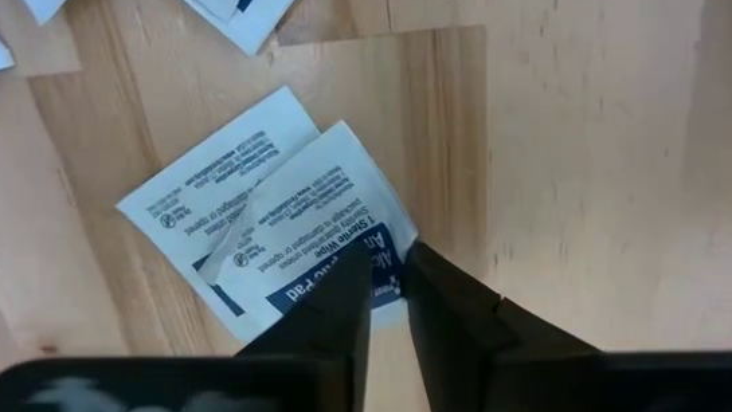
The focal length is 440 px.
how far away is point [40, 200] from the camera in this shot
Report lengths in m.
0.10 m.
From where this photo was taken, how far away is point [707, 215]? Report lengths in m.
0.10 m.
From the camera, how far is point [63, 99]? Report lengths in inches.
3 in.
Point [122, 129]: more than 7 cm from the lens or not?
Yes.
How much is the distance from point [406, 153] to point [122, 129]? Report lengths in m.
0.06 m.
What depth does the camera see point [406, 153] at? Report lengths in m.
0.09 m.
